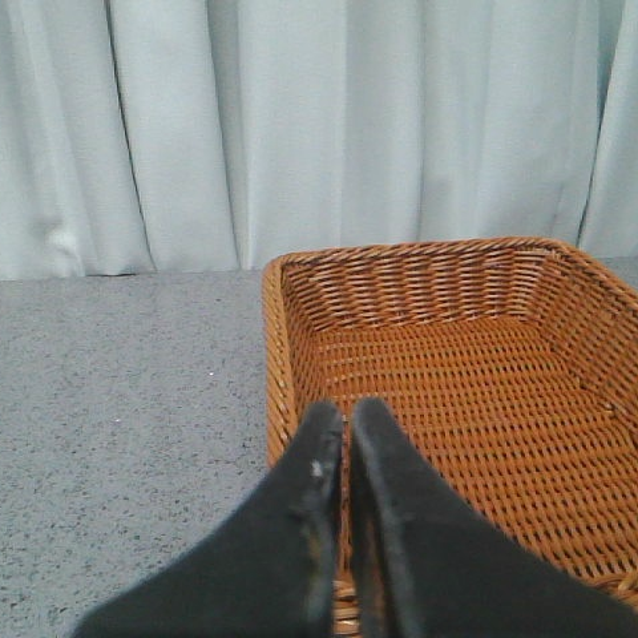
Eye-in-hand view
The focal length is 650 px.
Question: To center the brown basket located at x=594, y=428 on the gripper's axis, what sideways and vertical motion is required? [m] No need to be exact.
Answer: You'd move 0.15 metres to the right and 0.14 metres down.

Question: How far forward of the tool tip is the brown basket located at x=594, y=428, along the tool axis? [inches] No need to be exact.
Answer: That'd be 9 inches.

